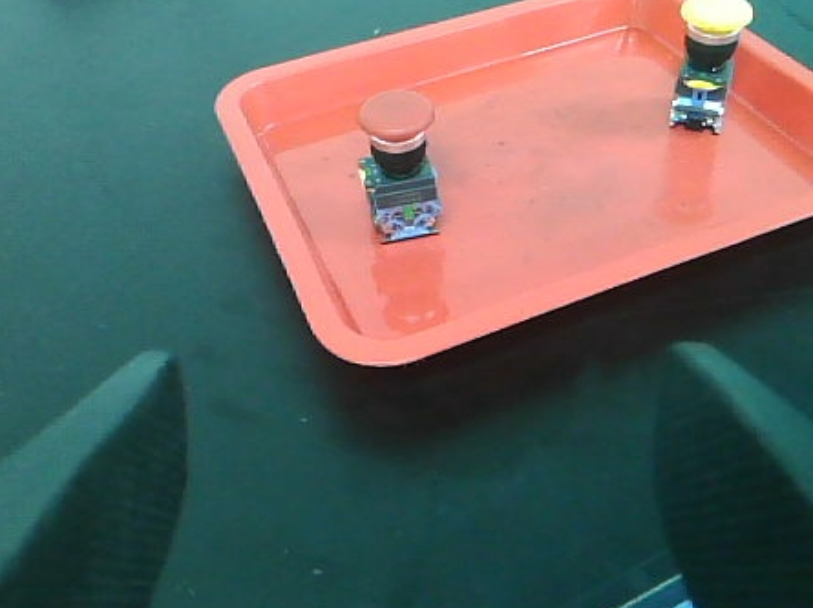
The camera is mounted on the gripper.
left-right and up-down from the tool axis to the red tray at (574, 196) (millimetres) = 90 to the right, 121 down
